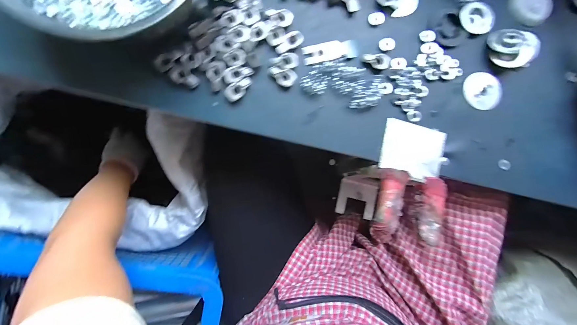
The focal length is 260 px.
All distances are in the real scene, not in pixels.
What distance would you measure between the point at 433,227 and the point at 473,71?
201mm

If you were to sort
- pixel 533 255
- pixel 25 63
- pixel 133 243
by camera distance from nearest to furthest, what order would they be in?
pixel 25 63 < pixel 133 243 < pixel 533 255

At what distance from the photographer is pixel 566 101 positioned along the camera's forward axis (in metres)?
0.34

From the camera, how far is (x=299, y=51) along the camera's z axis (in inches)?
11.59

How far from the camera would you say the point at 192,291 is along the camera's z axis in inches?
14.13

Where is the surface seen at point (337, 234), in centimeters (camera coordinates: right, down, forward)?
(8.5, 12.4, 44.2)

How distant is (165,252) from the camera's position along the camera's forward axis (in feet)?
1.53

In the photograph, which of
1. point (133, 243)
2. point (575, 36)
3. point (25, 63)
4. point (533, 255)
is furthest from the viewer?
point (533, 255)

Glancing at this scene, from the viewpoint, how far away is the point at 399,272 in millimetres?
404

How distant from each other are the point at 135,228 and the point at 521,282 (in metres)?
0.69

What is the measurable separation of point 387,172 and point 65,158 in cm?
72.3

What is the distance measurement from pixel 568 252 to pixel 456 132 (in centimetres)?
43.5

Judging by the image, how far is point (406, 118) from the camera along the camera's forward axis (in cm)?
30.8

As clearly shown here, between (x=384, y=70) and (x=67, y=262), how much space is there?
399mm

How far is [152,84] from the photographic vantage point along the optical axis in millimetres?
276

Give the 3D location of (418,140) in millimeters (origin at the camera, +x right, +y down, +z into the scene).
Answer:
(156, -27, 309)

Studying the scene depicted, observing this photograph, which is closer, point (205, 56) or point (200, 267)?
point (205, 56)

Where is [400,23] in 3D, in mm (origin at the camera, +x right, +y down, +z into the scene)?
(135, -167, 310)

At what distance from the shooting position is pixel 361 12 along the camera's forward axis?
0.30 m

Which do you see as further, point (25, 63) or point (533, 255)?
point (533, 255)

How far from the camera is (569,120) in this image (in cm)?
33.7

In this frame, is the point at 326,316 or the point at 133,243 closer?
the point at 326,316

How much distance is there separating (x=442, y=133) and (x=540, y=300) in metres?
0.40
